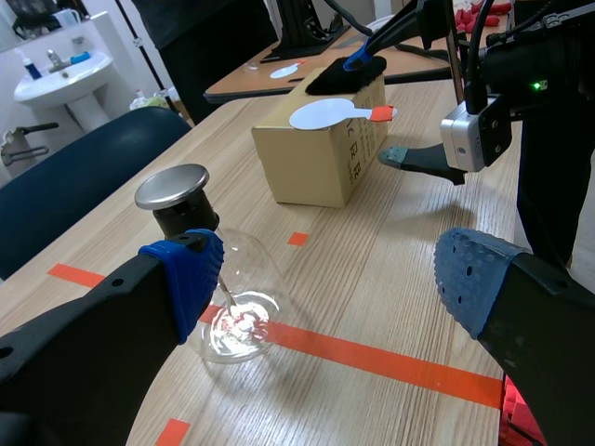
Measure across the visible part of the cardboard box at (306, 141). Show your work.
True size ≈ 12.9 cm
Opposite edges: (272, 112), (357, 184)
Apparent size = √((357 − 272)² + (184 − 112)²) = 111 px
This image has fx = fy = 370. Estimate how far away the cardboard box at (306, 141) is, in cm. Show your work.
Distance = focal length × true size ÷ apparent size = 370 × 12.9 ÷ 111 = 43.0 cm
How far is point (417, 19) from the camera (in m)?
0.271
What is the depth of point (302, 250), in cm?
38.7
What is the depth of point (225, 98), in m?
0.883
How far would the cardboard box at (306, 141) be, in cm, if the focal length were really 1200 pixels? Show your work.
Distance = focal length × true size ÷ apparent size = 1200 × 12.9 ÷ 111 = 139.5 cm
